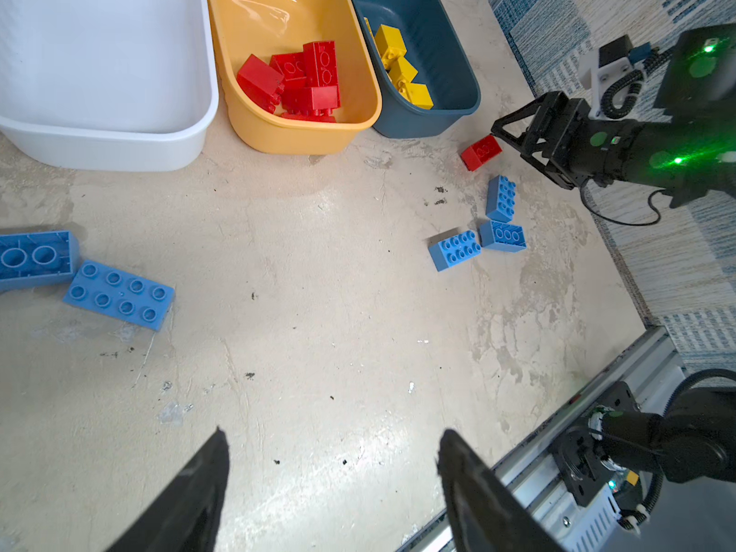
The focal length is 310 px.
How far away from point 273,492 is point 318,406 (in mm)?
69

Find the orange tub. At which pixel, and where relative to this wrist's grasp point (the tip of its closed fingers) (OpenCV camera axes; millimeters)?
(306, 138), offset (-51, -176, 204)

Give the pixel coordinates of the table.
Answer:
[315,311]

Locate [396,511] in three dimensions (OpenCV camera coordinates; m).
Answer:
(0.024, 0.203, 0.296)

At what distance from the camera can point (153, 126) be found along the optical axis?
26.6cm

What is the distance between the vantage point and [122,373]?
0.21 m

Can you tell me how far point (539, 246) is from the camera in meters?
0.52

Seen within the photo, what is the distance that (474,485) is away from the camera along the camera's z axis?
0.08 metres

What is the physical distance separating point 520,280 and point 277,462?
1.286ft

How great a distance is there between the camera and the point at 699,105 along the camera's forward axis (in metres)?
0.30

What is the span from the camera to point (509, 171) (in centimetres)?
53.9

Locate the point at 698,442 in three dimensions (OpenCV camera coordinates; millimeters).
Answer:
(316, 149, 343)

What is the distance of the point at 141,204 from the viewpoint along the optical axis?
0.25 meters

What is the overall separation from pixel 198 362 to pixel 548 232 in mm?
544

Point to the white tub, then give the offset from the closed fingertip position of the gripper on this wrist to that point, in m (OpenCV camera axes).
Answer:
[100, 148], offset (-0.183, -0.135, 0.108)

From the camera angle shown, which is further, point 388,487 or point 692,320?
point 692,320

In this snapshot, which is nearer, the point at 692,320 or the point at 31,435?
the point at 31,435

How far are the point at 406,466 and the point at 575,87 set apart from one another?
72.9 cm

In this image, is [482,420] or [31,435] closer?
[31,435]

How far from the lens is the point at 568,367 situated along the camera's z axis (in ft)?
1.56
